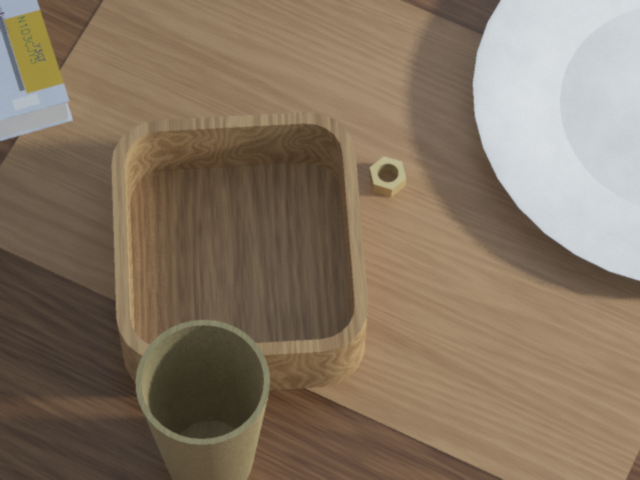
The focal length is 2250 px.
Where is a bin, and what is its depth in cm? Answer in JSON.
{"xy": [243, 239], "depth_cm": 130.1}
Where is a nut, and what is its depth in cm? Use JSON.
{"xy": [390, 167], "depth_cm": 131.9}
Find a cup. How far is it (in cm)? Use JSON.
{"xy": [204, 399], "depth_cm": 123.0}
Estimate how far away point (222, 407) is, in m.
1.24
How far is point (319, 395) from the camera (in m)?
1.26
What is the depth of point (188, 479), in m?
1.20
